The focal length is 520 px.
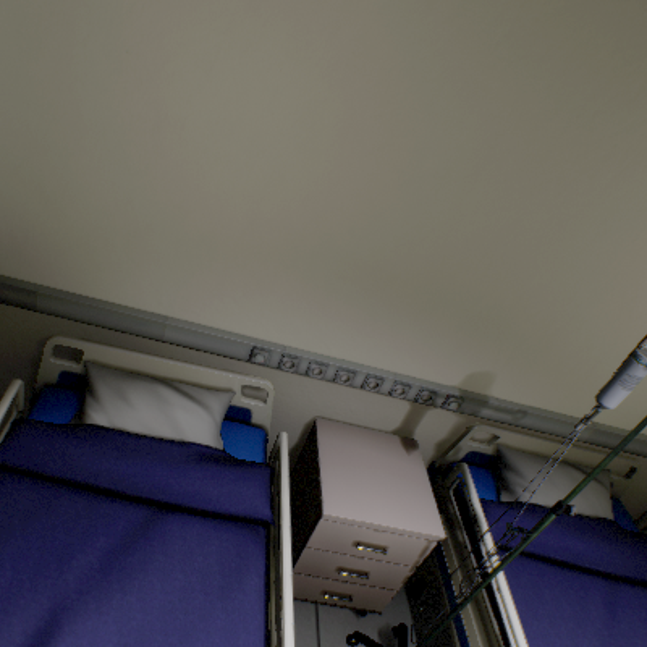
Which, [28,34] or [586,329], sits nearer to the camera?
[28,34]

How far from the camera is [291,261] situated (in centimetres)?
201

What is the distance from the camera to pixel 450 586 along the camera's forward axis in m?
2.13

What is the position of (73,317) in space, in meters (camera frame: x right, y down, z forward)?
(-1.00, -0.02, 2.00)

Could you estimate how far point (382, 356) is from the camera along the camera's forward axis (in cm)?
226

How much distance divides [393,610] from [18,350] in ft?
6.98

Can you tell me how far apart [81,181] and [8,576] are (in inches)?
51.2

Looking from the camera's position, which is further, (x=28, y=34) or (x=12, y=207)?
(x=12, y=207)

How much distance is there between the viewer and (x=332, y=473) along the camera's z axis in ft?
6.83

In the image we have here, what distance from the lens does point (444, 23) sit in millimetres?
1681

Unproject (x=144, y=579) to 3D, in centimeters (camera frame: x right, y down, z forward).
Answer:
(-55, 80, 146)

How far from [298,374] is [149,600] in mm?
1092

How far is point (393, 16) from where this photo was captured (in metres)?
1.66

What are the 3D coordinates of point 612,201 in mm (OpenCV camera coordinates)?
(987, -401, 1998)

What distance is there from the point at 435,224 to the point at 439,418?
0.95 metres

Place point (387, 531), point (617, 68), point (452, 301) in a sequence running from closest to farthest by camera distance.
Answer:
point (617, 68) < point (387, 531) < point (452, 301)

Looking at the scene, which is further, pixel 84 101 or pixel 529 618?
pixel 529 618

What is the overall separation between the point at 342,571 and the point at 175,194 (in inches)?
63.6

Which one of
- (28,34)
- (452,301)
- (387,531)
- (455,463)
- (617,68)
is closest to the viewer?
(28,34)

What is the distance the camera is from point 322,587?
7.07ft

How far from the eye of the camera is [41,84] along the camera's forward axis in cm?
165

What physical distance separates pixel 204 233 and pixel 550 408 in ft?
5.71

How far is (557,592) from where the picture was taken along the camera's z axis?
201cm
